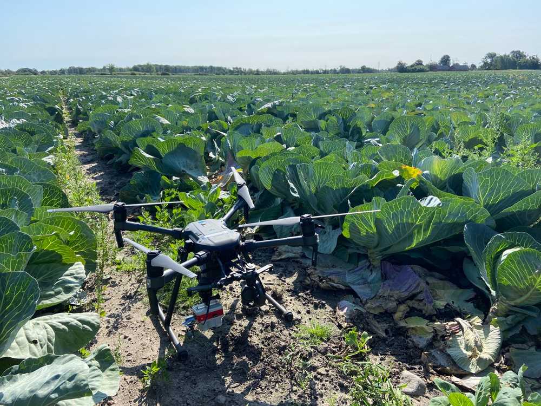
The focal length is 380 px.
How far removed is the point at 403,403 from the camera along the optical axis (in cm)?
190

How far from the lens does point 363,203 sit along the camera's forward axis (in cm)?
314

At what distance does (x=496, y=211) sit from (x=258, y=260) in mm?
1946

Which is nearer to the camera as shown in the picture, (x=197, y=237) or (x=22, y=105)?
(x=197, y=237)

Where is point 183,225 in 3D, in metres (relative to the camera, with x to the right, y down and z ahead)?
(-0.86, 0.22, 3.78)

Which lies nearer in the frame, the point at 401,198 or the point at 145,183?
the point at 401,198

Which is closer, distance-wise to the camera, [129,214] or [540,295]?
[540,295]

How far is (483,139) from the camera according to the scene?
4.90 meters

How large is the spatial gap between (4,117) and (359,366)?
766 cm

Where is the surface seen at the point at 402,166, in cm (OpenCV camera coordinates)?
(117, -32, 338)

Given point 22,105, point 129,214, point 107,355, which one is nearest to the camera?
point 107,355

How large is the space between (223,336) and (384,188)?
1.85 meters

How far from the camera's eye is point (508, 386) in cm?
178

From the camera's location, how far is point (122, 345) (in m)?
2.40

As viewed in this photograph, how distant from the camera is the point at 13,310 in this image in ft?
5.47

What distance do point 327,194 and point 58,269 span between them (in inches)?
79.5

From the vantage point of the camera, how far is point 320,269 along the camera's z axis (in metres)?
3.13

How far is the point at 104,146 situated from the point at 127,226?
5.26 metres

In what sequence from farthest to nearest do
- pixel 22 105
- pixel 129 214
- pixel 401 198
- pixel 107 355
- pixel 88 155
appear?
pixel 22 105
pixel 88 155
pixel 129 214
pixel 401 198
pixel 107 355

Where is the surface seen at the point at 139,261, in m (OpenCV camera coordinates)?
(-1.12, 0.51, 3.29)

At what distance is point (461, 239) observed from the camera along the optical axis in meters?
3.00

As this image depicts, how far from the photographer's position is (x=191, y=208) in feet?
12.2

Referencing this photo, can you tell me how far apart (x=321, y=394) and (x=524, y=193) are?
205 cm
